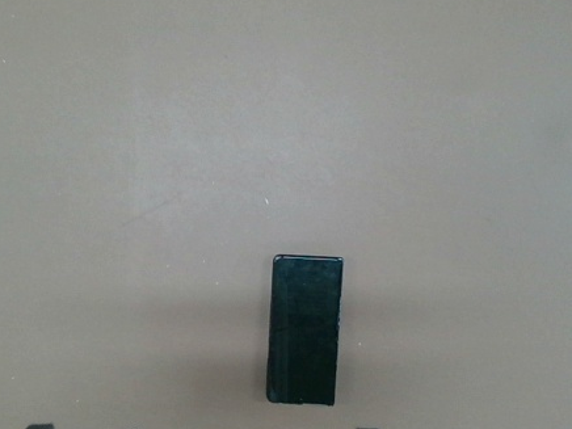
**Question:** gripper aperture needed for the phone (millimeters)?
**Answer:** 71

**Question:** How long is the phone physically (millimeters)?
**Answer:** 154

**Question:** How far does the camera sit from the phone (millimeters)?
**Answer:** 528

